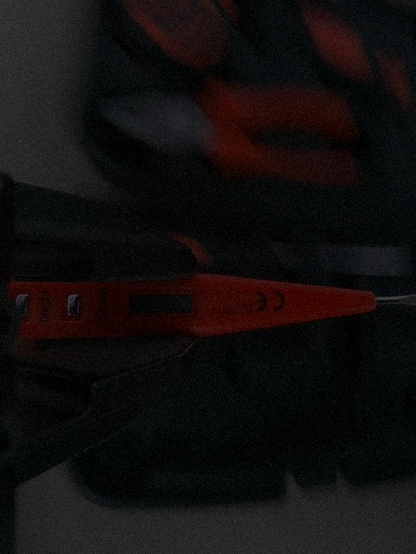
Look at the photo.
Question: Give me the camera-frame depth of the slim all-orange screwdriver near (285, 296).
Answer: 9.3cm, roughly.

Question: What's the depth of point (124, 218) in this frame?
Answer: 6.7cm, roughly.

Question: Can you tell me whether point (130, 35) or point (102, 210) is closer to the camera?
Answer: It looks like point (102, 210) is nearer.

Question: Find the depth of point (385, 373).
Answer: Looks like 19.1cm.

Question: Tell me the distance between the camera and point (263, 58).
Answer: The camera is 19.1cm from point (263, 58).

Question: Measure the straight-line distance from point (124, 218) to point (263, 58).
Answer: I get 17.4cm.

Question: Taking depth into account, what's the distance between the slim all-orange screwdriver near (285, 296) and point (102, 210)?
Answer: Approximately 5.3cm.

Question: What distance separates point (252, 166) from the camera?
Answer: 18.2cm, roughly.

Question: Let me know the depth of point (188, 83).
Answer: Roughly 17.9cm.

